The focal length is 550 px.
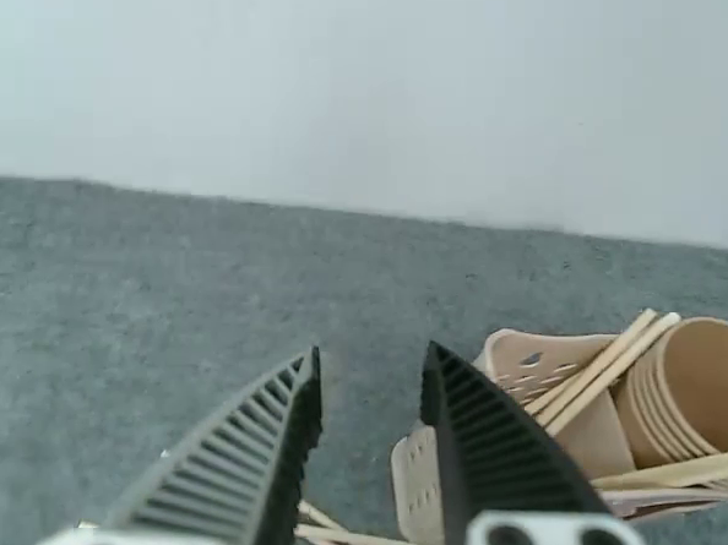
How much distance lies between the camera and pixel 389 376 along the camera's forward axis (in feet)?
1.342

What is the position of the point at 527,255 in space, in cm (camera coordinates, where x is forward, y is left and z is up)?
(51.8, -15.3, 1.6)

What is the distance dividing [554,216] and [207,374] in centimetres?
35.6

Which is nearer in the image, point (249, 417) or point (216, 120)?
point (249, 417)

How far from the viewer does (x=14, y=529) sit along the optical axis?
0.300 metres

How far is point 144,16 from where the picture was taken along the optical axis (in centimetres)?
34.2

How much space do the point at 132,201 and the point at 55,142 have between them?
0.221 ft

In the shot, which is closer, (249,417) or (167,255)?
(249,417)

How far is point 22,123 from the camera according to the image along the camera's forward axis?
396mm

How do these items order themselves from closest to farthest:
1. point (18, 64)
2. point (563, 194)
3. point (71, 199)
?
point (18, 64), point (71, 199), point (563, 194)

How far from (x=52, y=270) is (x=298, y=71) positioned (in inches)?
8.80

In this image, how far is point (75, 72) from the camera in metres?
0.368

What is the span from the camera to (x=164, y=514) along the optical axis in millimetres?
81

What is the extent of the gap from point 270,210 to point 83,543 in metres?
0.416

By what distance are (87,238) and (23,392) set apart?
12.5cm

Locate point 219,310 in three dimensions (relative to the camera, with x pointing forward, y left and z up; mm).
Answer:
(408, 106, -28)

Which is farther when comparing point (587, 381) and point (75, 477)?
point (75, 477)

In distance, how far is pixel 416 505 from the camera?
1.118 ft

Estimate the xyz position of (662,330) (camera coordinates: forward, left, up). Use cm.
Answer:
(26.2, -14.1, -2.7)

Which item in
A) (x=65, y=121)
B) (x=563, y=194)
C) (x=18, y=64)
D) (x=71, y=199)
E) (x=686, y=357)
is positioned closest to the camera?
(x=686, y=357)

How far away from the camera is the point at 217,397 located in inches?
14.57

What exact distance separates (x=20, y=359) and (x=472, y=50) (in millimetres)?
361

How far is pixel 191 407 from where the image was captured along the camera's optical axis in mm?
362
